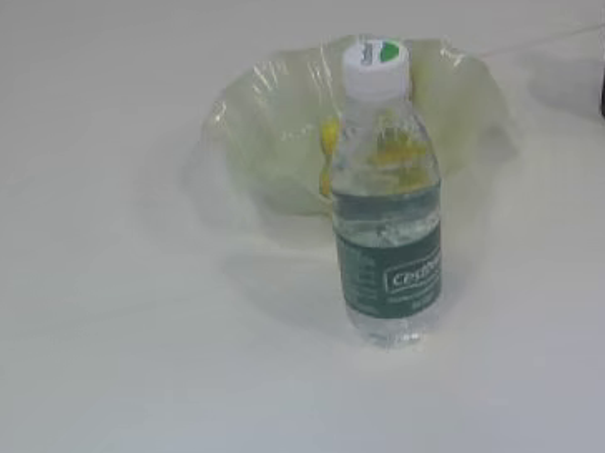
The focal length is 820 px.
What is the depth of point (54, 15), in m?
0.810
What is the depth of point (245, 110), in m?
0.555
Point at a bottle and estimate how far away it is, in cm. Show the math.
Position in the image: (386, 171)
Edge pixels: (333, 194), (439, 192)
Span in pixels = sqrt((439 - 333)^2 + (194 - 192)^2) = 106 px
Physical span: about 5.0 cm
Depth = focal length * physical span / span in pixels = 820 * 5.0 / 106 = 38.7 cm
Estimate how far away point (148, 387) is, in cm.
45.8
